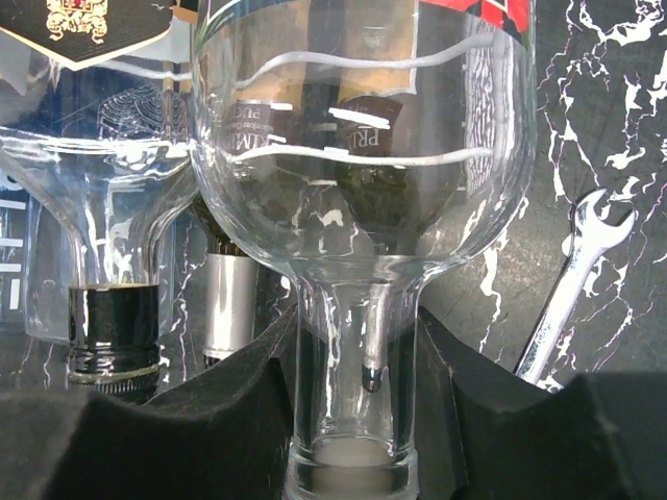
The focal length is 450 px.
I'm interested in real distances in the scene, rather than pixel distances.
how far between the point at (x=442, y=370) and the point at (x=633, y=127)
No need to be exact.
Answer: 26 centimetres
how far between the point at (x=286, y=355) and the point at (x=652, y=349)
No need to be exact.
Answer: 26 centimetres
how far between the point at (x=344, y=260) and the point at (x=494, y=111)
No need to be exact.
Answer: 5 centimetres
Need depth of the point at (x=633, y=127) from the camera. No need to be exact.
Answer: 26 centimetres
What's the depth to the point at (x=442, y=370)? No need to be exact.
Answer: 9 centimetres
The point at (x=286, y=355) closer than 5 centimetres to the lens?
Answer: no
